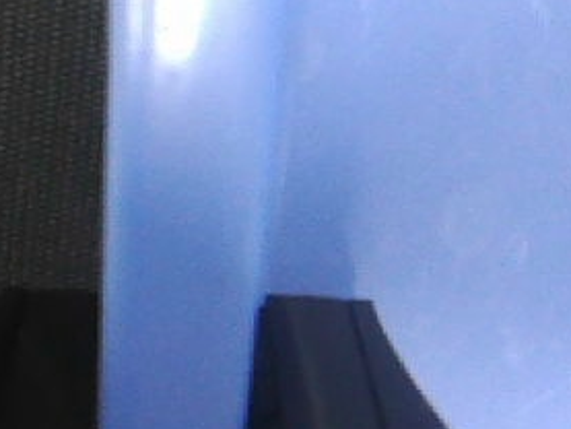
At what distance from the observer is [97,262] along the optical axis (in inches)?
5.69

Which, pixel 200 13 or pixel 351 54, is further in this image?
pixel 351 54

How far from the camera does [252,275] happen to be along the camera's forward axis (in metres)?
0.095

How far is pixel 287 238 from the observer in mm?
139

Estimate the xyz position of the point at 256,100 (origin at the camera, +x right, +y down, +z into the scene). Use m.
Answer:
(-0.003, -0.011, 0.099)

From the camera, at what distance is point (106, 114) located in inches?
5.38

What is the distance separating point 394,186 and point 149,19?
54 millimetres

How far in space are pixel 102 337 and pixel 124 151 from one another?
0.056 ft

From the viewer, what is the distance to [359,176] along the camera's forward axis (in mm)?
132

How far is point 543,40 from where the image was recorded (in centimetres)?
12.5

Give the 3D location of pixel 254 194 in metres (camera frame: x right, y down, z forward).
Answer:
(-0.003, -0.002, 0.097)

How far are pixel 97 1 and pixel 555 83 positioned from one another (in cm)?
5.8

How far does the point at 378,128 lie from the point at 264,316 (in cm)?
3.5

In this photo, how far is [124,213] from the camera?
0.091 metres

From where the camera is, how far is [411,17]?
126 millimetres

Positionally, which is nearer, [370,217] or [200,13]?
[200,13]

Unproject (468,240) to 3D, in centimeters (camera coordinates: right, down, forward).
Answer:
(2.3, 0.3, 13.1)

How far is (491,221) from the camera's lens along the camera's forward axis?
13.0cm

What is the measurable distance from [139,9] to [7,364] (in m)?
0.034

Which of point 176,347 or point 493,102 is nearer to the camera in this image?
point 176,347
